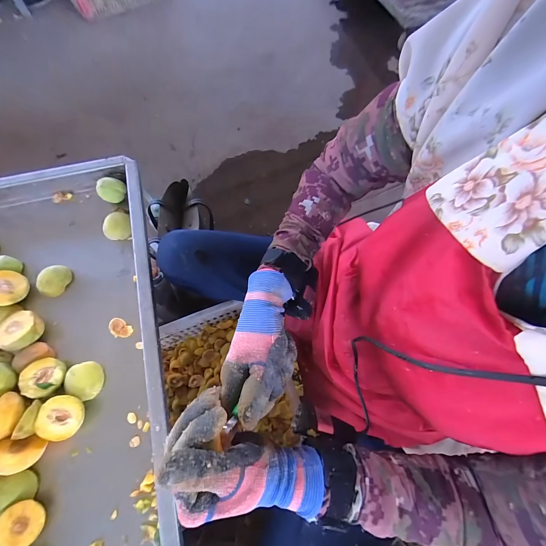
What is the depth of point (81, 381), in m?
0.405
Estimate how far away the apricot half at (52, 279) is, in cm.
48.0
